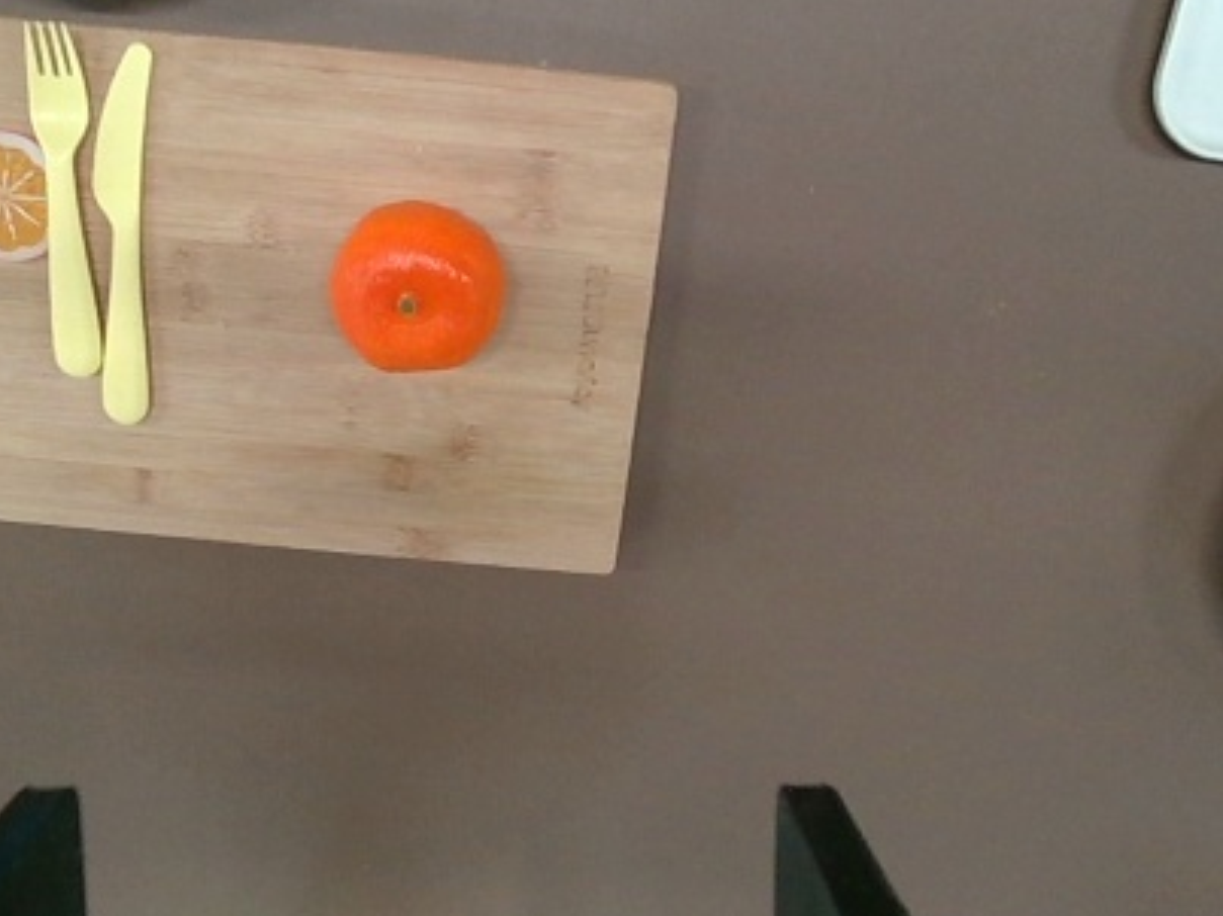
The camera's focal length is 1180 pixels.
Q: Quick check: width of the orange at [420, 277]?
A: Around 73 millimetres
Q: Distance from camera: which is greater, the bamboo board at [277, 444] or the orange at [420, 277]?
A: The bamboo board
